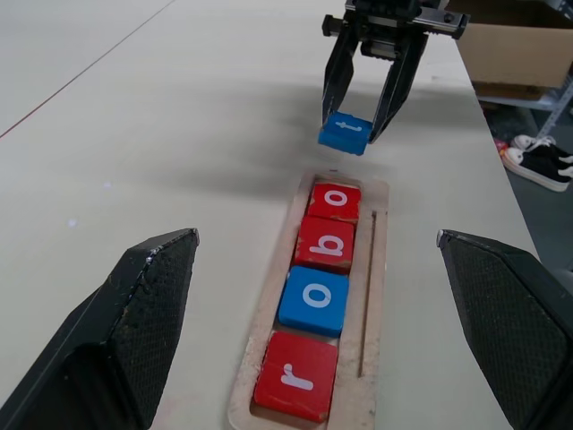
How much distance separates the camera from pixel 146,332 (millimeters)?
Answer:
Around 68 mm.
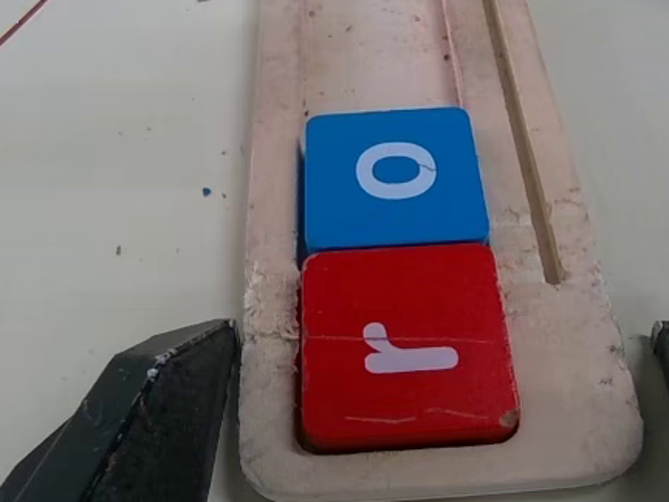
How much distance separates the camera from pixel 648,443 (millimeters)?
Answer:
Around 89 mm.
